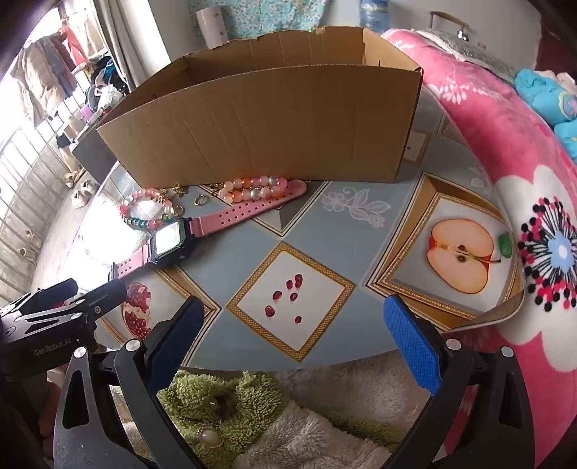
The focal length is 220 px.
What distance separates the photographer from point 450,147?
187 mm

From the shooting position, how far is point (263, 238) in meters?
0.169

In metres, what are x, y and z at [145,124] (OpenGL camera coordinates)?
(-0.133, 0.099, -0.145)

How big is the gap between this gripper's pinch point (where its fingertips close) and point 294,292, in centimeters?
1.4

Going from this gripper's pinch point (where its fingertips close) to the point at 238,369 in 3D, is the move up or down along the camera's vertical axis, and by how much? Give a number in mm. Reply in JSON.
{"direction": "down", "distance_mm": 49}

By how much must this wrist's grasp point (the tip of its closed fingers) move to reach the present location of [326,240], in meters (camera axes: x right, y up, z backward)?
(0.022, 0.033, -0.031)

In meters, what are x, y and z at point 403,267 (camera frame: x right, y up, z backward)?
(0.076, -0.022, -0.142)

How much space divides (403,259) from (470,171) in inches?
5.41

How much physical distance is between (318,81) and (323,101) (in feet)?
0.049

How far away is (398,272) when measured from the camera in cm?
14.1

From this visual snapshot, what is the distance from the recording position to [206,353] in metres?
0.128

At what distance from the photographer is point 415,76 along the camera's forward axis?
3.64 inches

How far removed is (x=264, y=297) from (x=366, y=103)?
14.6 cm

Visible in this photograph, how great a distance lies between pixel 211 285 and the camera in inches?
6.04

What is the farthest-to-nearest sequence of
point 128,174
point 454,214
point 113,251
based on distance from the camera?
1. point 128,174
2. point 113,251
3. point 454,214

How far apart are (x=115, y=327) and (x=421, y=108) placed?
43.3 centimetres

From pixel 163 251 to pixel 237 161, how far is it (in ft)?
0.336

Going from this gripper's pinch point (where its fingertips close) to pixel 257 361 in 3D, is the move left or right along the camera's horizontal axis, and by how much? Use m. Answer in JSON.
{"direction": "left", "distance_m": 0.025}

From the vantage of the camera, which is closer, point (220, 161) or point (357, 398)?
point (357, 398)

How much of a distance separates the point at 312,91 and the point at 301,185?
86mm

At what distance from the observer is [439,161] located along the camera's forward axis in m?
0.181

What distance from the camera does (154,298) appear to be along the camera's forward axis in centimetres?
15.3

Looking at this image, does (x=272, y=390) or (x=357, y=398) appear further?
(x=272, y=390)

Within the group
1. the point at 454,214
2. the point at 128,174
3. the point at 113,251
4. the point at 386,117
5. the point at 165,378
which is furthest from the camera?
the point at 128,174

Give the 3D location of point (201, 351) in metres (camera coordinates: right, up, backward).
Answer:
(-0.065, -0.079, -0.129)

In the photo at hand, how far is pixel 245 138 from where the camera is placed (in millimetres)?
159

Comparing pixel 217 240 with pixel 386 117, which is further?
pixel 217 240
